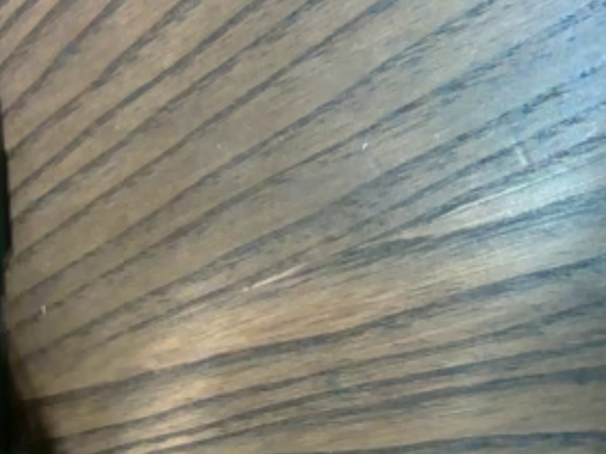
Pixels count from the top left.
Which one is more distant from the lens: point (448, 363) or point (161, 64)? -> Point (161, 64).
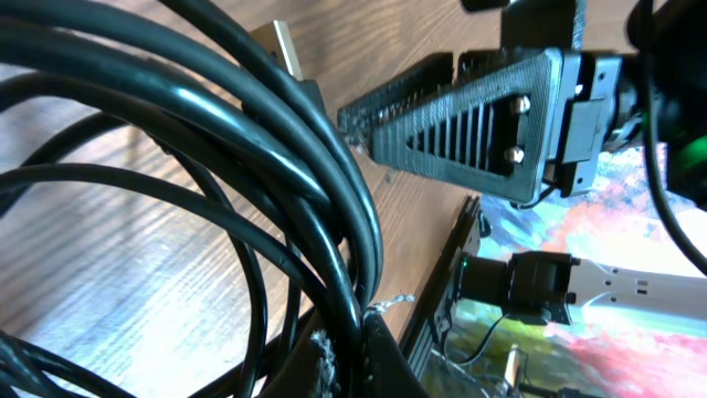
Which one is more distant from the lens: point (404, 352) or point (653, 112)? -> Point (404, 352).
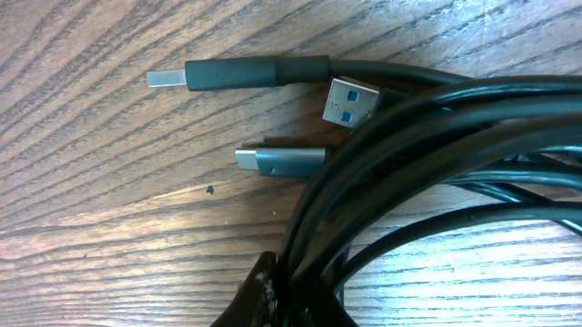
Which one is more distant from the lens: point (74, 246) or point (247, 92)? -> Point (74, 246).
